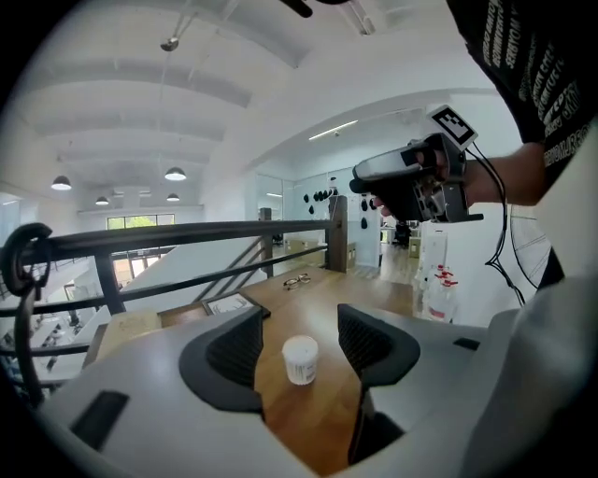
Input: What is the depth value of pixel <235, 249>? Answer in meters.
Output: roughly 2.06m
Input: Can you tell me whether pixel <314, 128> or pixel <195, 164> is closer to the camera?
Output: pixel <314, 128>
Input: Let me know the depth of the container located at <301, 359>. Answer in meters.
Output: roughly 0.17m
